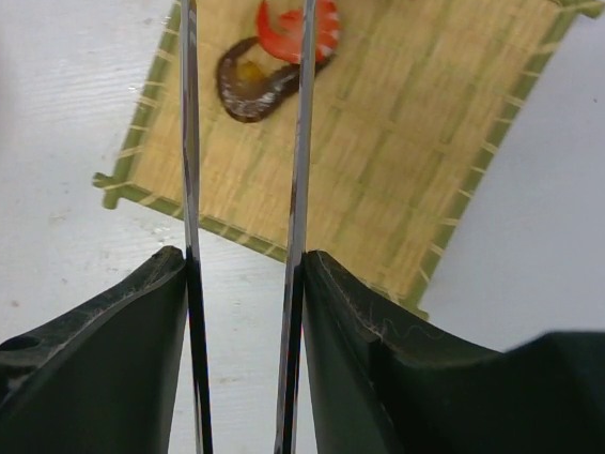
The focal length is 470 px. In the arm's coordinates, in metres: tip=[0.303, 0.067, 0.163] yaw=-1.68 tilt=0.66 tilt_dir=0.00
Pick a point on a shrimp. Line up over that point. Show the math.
Shrimp: pixel (282, 42)
Spot straight below the gripper: (266, 174)
Offset right in the picture ≈ 0.010 m
Offset up in the picture ≈ 0.079 m
Picture right, in the arm's axes = (cos(yaw), sin(yaw)) = (cos(-1.68), sin(-1.68)) = (-0.109, -0.994)
Picture up, in the arm's axes = (-sin(yaw), cos(yaw)) = (0.994, -0.109)
Move = offset right * picture right + offset up * picture up = 0.010 * (-0.109, -0.994) + 0.079 * (0.994, -0.109) = (0.077, -0.019) m
Target = tip + move = (0.303, 0.067) + (0.077, -0.019) = (0.380, 0.048) m
Distance to move = sqrt(0.077^2 + (-0.019)^2) = 0.079 m
Already lined up (within 0.02 m)? 0.079 >= 0.02, so no
